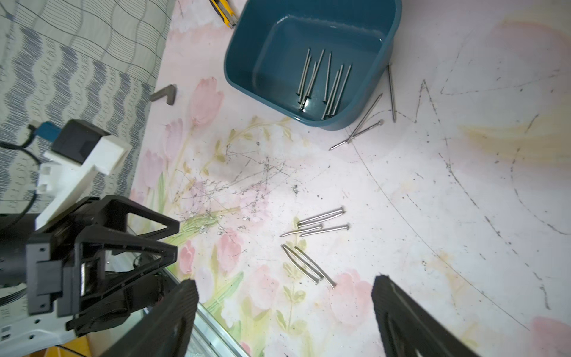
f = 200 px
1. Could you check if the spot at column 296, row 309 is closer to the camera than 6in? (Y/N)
N
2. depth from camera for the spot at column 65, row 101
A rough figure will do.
48cm
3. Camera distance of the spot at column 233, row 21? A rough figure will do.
41cm
